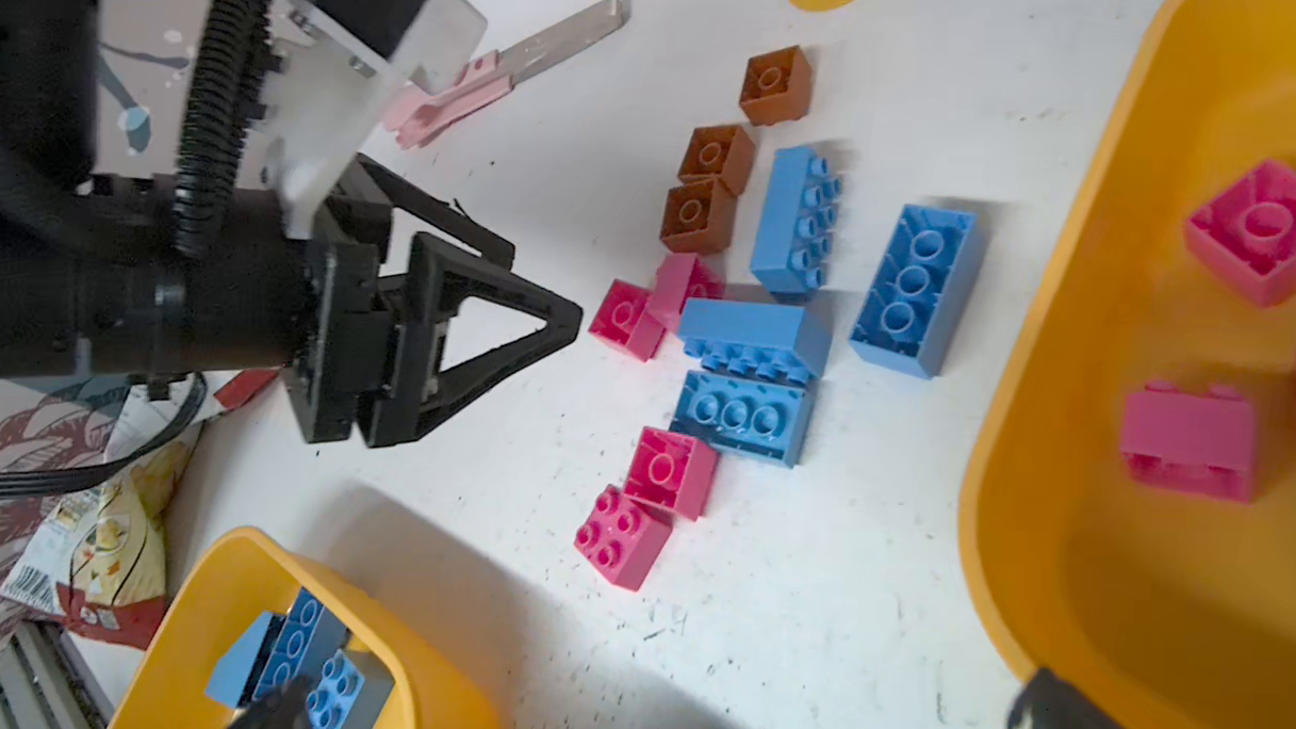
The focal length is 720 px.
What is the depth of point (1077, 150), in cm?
30.3
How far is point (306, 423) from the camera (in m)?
0.231
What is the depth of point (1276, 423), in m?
0.226
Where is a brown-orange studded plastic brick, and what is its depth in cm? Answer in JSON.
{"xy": [777, 75], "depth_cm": 39.3}
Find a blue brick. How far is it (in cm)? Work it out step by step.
Pixel: (920, 288)
Endpoints: (877, 271), (964, 304)
Size in the image = √((964 - 877)² + (304 - 271)²) = 93 px
Real size ≈ 3.7 cm
Distance from the camera = focal length · real size / size in the image = 720 · 3.7 / 93 = 28.6 cm
